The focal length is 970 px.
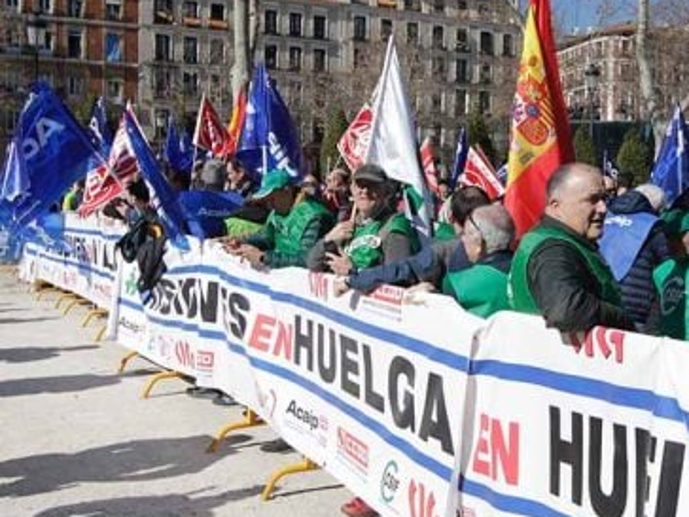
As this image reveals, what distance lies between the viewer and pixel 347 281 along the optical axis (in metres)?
5.19

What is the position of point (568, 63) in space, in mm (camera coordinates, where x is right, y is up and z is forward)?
(14519, 12646, 61797)

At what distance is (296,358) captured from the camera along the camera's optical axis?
5833 mm

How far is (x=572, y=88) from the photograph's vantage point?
7095cm

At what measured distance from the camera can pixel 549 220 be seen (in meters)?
3.75

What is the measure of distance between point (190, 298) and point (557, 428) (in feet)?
15.6

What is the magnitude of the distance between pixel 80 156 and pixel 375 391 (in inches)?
249

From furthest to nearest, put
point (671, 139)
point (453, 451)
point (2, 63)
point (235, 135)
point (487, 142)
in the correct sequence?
point (2, 63), point (487, 142), point (235, 135), point (671, 139), point (453, 451)

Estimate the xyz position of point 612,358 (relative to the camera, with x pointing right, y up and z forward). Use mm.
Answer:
(906, -341, 3239)

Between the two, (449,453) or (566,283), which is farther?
(449,453)

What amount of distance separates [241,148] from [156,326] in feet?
14.0

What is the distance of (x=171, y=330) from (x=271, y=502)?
286 cm

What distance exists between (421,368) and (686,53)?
47173mm

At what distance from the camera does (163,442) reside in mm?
7038

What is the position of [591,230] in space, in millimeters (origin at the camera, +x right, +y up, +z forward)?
(959, 110, 3712)

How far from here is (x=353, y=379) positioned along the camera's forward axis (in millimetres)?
5053

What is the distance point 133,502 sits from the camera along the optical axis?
19.0 ft

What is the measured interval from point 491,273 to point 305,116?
230ft

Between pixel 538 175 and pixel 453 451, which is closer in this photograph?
pixel 453 451

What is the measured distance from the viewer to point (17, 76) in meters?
79.2

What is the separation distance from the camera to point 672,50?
4550 centimetres

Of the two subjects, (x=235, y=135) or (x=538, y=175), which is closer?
(x=538, y=175)

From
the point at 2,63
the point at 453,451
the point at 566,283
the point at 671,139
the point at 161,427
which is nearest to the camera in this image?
the point at 566,283
